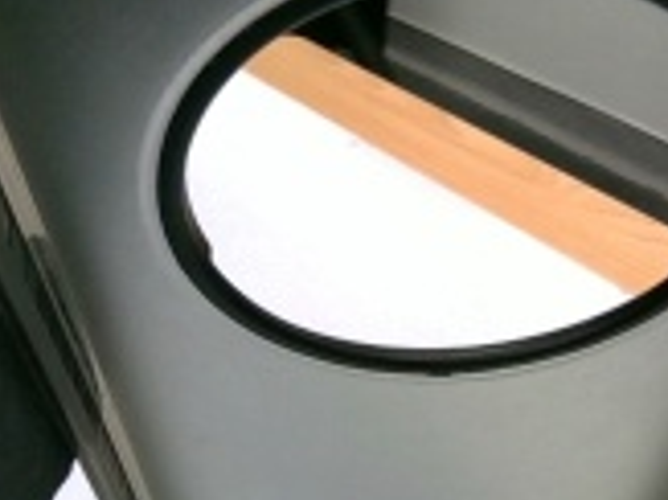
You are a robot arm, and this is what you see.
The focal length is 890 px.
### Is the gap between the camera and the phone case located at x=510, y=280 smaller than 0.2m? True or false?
false

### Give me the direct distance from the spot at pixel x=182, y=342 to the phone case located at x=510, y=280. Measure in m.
0.430

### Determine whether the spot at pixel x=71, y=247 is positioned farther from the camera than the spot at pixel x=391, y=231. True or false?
false

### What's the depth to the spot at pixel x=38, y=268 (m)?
0.071

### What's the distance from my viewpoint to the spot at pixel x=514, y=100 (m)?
1.842

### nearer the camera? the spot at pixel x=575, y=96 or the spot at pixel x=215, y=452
spot at pixel x=215, y=452

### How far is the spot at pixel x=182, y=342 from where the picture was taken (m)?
0.079

